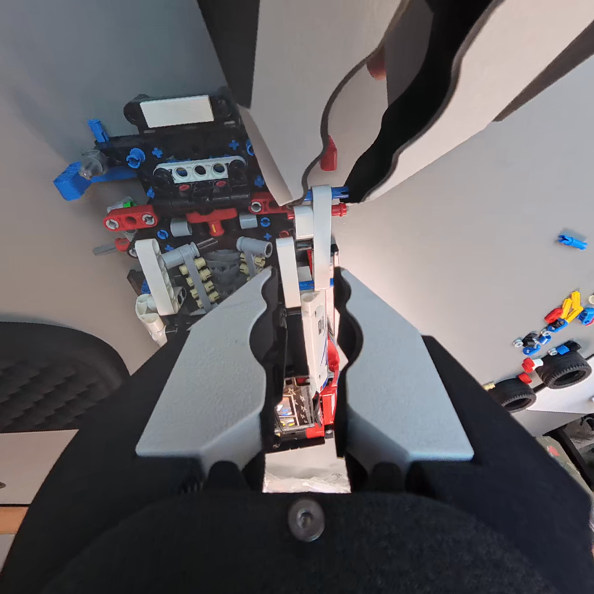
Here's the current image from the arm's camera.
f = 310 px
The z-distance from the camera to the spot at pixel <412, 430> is 66 millimetres.
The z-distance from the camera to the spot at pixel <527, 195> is 182 millimetres.
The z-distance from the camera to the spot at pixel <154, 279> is 152 millimetres.
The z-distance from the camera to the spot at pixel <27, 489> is 416 millimetres.
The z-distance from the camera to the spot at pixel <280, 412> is 201 millimetres.
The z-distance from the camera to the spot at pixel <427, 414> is 69 millimetres.
